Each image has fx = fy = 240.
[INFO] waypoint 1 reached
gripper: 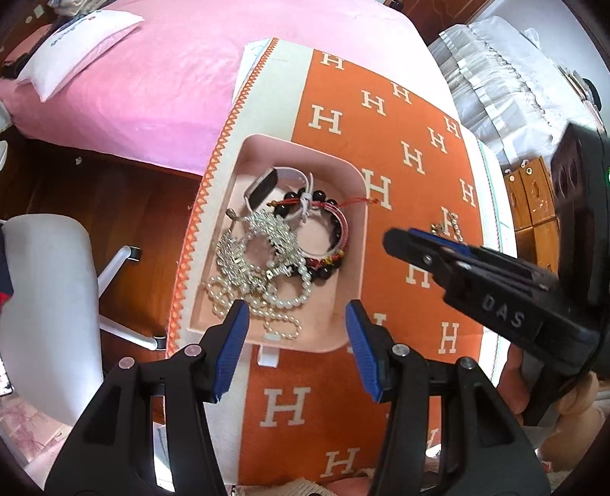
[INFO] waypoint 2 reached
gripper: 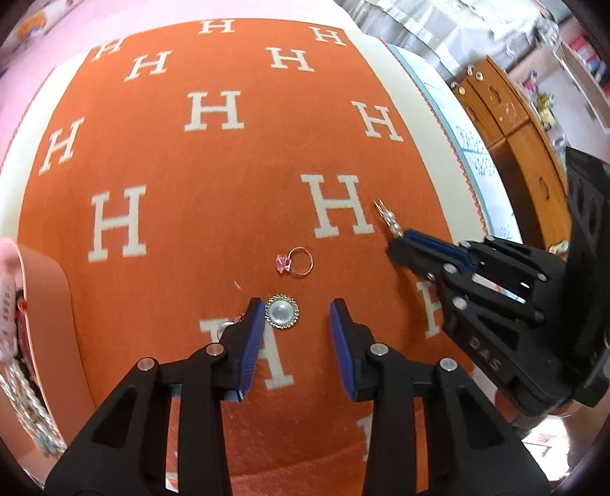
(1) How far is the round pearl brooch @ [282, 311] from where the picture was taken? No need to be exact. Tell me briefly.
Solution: I'd say 130 millimeters.
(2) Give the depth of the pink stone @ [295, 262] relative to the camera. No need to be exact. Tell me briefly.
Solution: The depth is 140 millimeters.
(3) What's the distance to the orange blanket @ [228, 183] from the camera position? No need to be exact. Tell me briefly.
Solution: Its depth is about 139 millimeters.
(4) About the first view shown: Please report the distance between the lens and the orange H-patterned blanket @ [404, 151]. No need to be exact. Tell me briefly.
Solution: Its depth is about 318 millimeters.
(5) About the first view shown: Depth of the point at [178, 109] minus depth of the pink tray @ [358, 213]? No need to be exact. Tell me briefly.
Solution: 168 millimeters.
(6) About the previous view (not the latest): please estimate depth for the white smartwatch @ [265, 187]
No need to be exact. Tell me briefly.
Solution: Close to 216 millimeters.
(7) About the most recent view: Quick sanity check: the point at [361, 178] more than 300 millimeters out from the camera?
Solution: nope
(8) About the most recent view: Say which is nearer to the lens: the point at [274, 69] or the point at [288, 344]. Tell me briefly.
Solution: Should be the point at [288, 344].
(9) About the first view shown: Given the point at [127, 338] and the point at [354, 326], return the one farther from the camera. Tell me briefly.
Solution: The point at [127, 338] sits farther back.
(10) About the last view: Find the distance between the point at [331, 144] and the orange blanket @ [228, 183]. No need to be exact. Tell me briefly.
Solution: Estimated: 85 millimeters.
